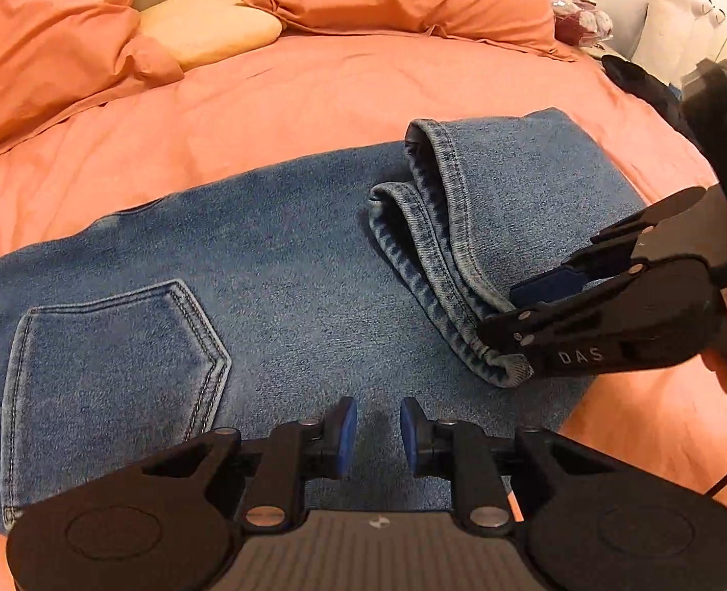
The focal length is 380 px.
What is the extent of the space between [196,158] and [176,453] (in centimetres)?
30.0

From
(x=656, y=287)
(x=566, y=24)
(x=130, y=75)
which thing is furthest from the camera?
(x=566, y=24)

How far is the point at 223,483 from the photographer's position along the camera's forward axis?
0.072 metres

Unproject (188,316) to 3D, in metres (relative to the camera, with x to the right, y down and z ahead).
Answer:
(-0.098, 0.011, 0.192)

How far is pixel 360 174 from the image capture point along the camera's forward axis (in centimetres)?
26.3

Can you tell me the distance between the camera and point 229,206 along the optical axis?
9.34 inches

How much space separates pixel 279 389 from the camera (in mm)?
178

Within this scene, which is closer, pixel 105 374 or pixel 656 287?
pixel 656 287

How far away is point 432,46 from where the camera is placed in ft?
1.691

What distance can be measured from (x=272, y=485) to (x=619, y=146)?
0.589m

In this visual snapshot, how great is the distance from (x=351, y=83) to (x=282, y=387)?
1.248 ft

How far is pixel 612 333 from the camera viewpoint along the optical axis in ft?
0.341

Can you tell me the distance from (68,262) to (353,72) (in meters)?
0.394

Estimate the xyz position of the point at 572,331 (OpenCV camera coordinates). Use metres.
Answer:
(0.079, 0.013, 0.124)

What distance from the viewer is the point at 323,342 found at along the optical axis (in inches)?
7.75

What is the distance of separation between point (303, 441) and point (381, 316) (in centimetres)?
12.3

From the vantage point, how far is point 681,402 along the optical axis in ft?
0.697

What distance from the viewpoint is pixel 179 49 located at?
0.386m

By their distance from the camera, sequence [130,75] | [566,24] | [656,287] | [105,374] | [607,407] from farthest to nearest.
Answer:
1. [566,24]
2. [130,75]
3. [607,407]
4. [105,374]
5. [656,287]

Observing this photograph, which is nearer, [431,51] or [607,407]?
[607,407]

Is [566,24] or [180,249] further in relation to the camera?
[566,24]

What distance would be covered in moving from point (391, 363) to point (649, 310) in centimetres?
12.9

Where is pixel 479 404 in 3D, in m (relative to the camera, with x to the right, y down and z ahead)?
(0.061, 0.057, 0.184)
